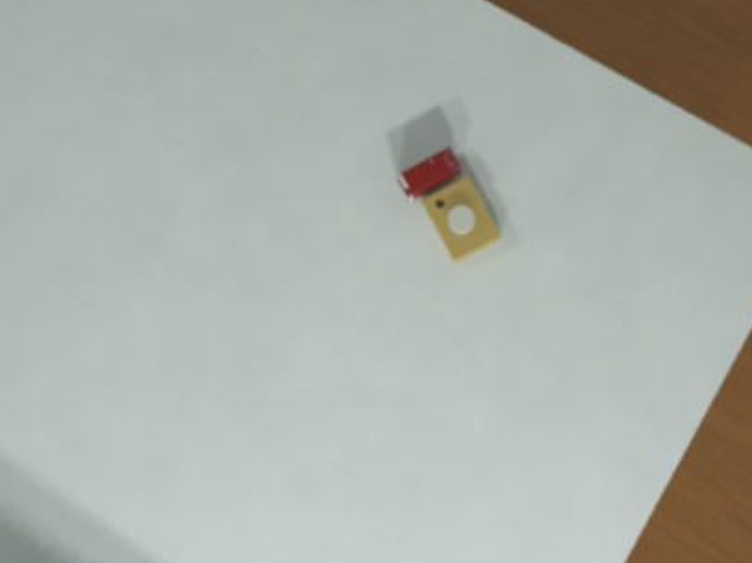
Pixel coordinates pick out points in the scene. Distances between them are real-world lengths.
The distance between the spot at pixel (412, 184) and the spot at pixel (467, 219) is 0.07 m.
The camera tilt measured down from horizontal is 79 deg.
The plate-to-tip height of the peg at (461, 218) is 0.01 m.
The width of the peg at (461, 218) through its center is 0.03 m.
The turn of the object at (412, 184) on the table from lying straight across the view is 29 deg.
